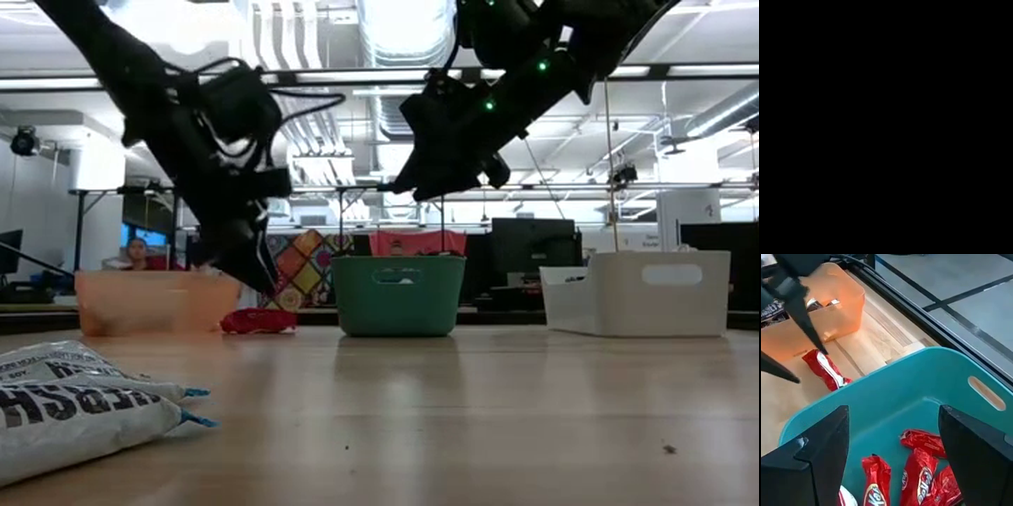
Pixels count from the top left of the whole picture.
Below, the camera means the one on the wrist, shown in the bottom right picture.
how far left or right do the fingers have to go to be in line with the teal basket @ (936, 387)
[millimeters]
Answer:
61 mm right
The teal basket @ (936, 387) is how far from the camera? [millimeters]
Answer:
284 mm
